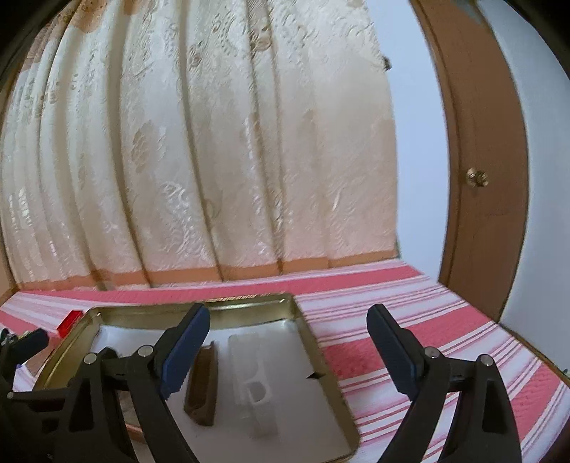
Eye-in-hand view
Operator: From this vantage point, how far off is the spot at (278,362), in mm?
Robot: 203 mm
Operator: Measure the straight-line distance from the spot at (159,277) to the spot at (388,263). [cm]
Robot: 47.1 cm
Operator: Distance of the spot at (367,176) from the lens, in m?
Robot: 0.369 m
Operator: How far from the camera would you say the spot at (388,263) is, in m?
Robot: 0.433 m
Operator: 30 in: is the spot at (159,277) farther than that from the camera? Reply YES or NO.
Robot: NO
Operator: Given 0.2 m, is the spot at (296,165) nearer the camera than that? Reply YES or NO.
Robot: NO
